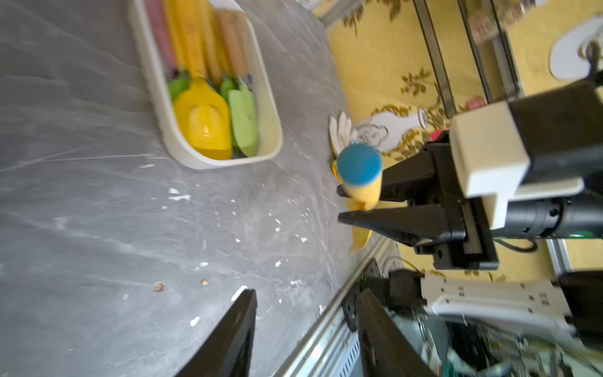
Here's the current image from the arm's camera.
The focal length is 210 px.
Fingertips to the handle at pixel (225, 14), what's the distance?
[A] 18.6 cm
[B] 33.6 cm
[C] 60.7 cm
B
